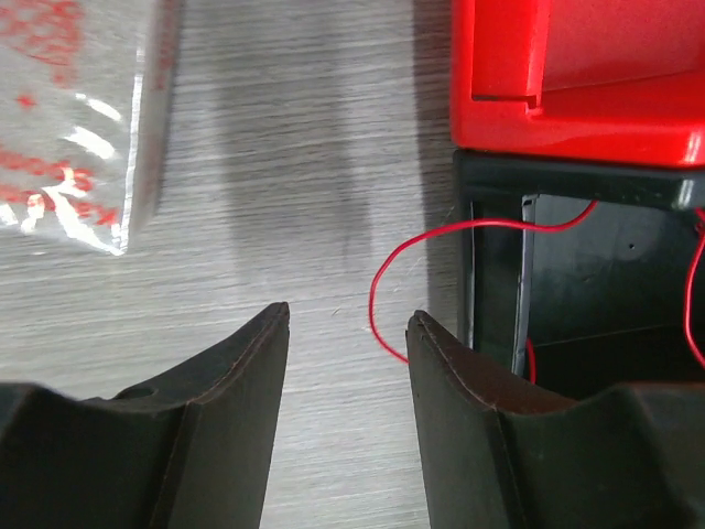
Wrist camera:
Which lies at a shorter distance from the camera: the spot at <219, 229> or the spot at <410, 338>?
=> The spot at <410, 338>.
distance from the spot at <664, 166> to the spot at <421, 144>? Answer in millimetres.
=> 85 mm.
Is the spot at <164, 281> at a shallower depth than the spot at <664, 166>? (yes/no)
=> No.
